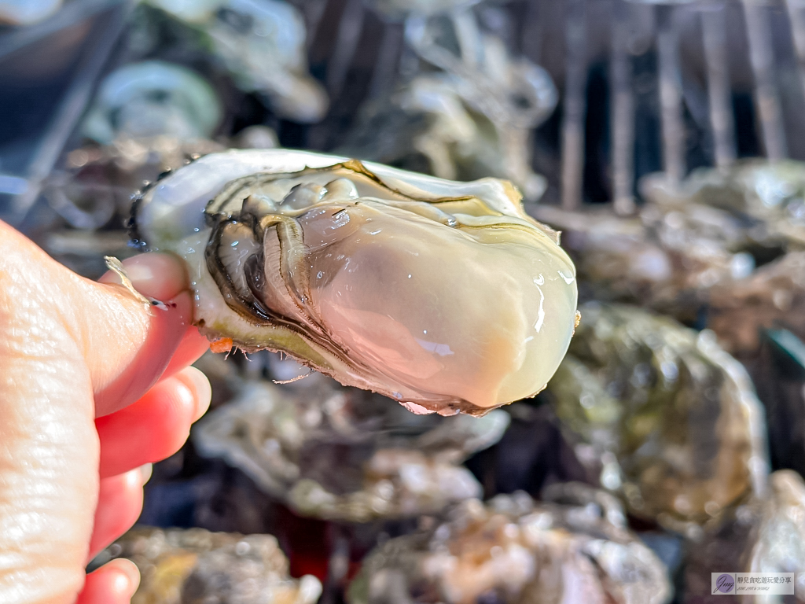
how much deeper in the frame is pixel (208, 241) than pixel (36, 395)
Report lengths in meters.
0.031 meters
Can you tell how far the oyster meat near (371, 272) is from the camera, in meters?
0.103 meters
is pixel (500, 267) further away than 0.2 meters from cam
No
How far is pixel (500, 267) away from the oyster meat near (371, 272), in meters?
0.021 meters
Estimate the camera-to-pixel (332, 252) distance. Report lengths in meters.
0.109 meters
